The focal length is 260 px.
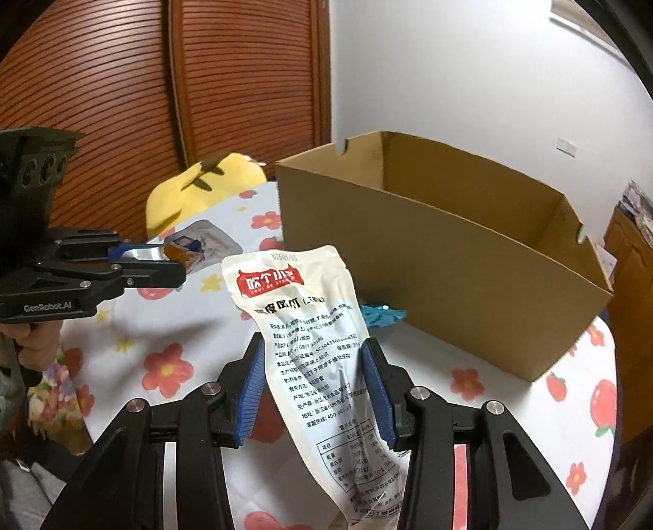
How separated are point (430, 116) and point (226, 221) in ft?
6.13

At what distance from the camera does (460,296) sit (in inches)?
7.11

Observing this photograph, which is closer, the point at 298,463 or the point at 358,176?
the point at 298,463

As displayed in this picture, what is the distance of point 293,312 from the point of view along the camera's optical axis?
12.1 centimetres

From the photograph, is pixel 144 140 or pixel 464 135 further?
pixel 464 135

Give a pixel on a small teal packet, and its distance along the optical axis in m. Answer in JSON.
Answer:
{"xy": [382, 316], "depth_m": 0.204}

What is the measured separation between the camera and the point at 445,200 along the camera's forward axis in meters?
0.36

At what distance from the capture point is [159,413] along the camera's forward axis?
5.9cm

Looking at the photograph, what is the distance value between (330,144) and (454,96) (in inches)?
71.16

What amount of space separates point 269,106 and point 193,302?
2.995 feet

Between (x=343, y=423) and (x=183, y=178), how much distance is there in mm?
759

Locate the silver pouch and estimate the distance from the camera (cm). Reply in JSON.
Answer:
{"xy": [199, 247], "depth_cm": 16.0}

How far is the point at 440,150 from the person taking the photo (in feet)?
1.07

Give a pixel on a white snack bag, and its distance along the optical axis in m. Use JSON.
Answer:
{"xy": [309, 331], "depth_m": 0.115}

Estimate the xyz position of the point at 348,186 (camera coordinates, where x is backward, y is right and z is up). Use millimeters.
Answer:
(-189, 17, 59)

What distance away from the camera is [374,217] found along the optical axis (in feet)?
0.63

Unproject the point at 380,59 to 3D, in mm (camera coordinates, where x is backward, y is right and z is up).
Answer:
(-1520, 437, 1586)

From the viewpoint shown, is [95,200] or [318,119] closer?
[95,200]

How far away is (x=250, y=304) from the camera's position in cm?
11.9

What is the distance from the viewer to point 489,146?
1475 mm
